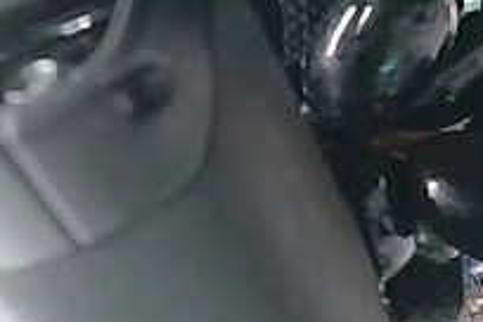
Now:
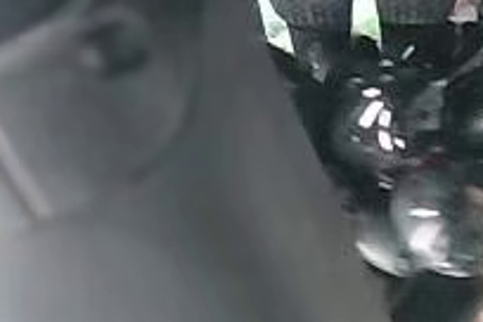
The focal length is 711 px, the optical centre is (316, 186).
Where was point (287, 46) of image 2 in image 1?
hidden
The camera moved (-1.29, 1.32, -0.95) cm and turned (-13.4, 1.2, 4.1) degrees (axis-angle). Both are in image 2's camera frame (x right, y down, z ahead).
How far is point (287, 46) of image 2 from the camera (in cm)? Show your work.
Match in image 1: hidden, so can't triangulate
Depth ≈ 16.8 cm
